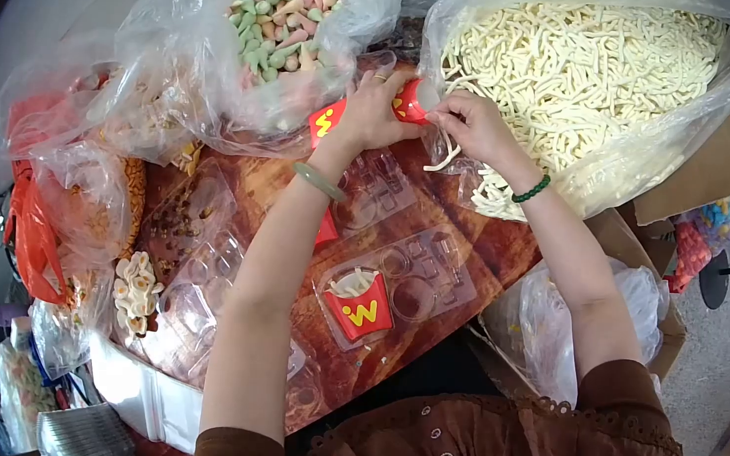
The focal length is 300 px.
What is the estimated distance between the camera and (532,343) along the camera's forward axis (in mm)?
570

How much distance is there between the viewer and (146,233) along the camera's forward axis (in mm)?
459

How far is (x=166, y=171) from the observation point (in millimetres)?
483

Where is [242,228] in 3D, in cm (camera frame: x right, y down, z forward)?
(-19.1, 0.0, 44.5)

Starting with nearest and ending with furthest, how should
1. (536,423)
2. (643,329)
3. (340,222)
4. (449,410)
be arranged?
(536,423) < (449,410) < (340,222) < (643,329)

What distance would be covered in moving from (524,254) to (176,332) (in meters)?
0.576

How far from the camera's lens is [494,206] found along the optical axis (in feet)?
1.295

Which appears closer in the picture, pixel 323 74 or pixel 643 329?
pixel 323 74

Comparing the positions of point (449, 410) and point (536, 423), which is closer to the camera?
point (536, 423)

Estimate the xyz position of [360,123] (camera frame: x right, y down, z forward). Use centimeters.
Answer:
(-0.8, -12.1, 33.9)

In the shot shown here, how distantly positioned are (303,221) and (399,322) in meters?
0.196

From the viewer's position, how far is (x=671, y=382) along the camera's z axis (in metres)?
0.827

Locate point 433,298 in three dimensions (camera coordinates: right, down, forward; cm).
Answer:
(9.1, 9.5, 39.5)

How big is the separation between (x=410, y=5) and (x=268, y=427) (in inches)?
22.92

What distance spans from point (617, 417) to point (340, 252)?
0.381 metres

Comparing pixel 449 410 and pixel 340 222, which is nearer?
pixel 449 410

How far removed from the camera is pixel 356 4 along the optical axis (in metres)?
0.365

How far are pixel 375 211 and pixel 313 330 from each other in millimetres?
188

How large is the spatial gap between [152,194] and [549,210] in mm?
653

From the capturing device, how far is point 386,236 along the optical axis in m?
0.422

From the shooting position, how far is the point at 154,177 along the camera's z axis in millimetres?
488

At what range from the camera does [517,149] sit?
0.310 m

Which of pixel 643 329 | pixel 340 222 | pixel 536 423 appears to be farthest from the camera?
pixel 643 329
